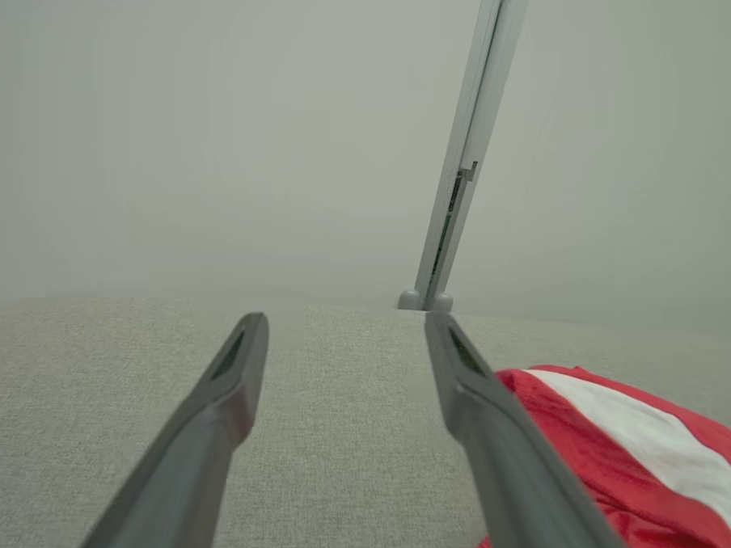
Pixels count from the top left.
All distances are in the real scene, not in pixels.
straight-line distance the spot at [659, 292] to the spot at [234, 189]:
938mm
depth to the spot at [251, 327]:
97mm
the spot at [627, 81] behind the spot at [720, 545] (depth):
550mm
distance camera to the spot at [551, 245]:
818mm
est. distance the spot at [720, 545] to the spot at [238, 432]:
198mm
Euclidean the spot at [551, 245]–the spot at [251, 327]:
831mm
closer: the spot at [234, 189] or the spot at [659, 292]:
the spot at [234, 189]
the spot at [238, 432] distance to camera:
79mm
